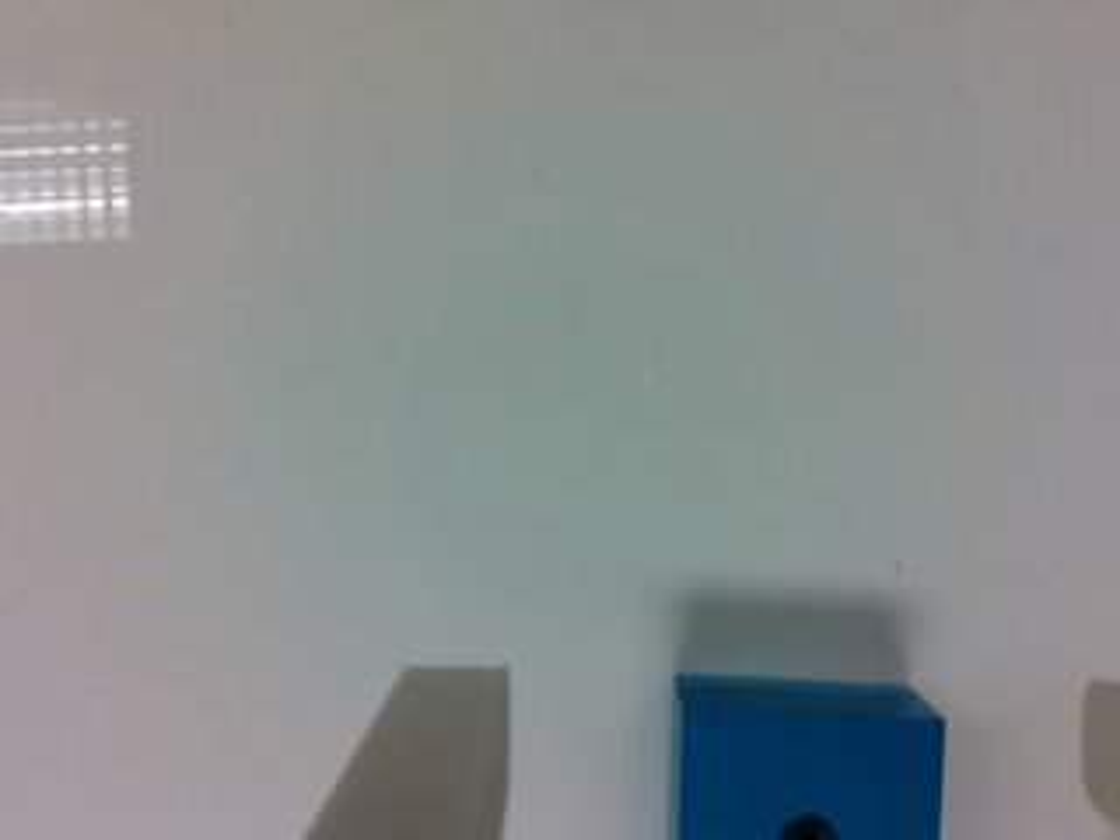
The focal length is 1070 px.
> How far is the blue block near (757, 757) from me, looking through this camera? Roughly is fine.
28 cm
